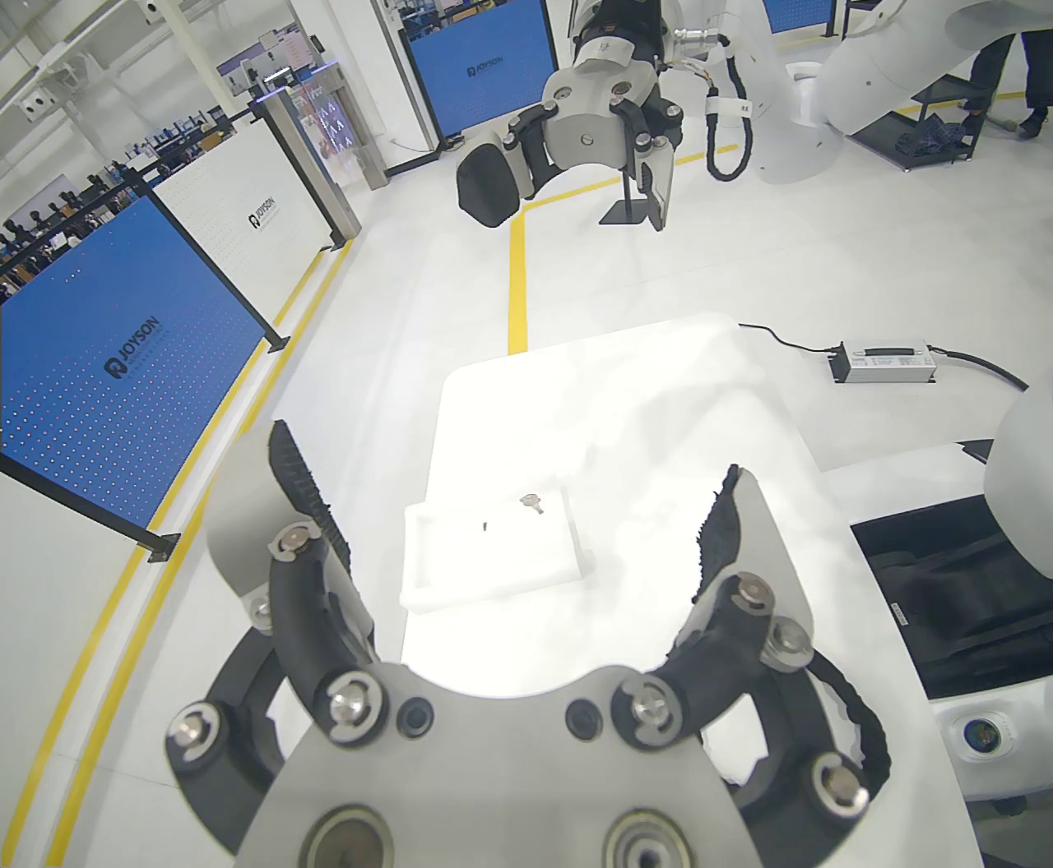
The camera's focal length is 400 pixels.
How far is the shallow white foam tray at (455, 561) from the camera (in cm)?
59.0
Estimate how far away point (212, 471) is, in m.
2.076
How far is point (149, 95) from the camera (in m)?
3.636
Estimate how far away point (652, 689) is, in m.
0.060
